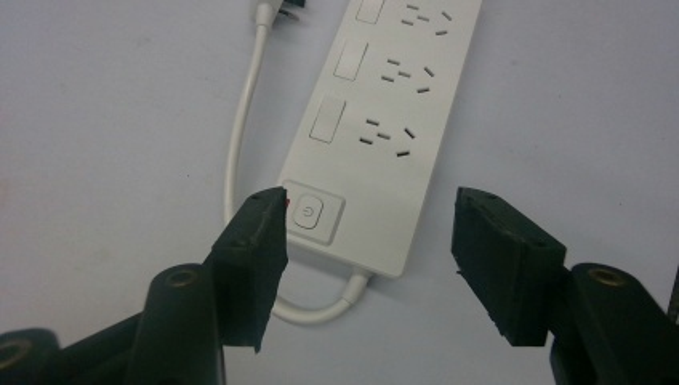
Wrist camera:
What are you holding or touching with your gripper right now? Nothing, the jaws are open
How far does the camera sit from the power strip seen at (385, 103) in centimetres? 21.2
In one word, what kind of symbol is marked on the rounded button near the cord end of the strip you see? Power
Figure out whether pixel (558, 289) or pixel (300, 218) is nearer the camera. pixel (558, 289)
Is pixel (258, 312) farther from the camera than the power button seen at (309, 212)? Write 1 for yes and 0 for no. 0
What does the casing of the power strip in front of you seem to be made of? The casing seems to be made of hard white plastic.
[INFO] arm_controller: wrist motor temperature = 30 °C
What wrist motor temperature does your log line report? The log line reports a wrist motor temperature of 30 °C.
